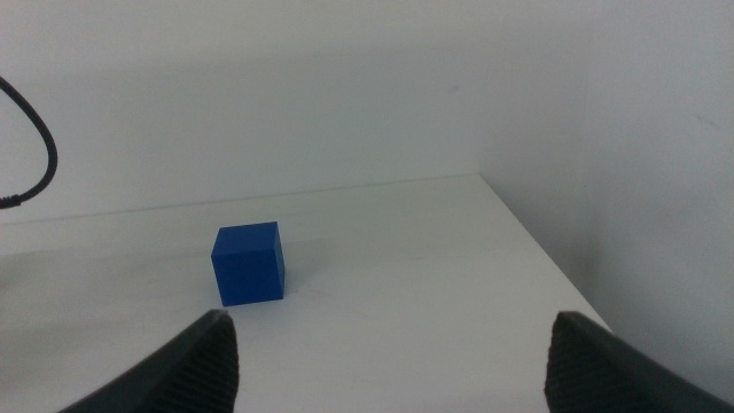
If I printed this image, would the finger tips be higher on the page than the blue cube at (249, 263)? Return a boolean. False
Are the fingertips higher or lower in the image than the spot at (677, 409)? Higher
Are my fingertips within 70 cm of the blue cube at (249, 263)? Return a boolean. True
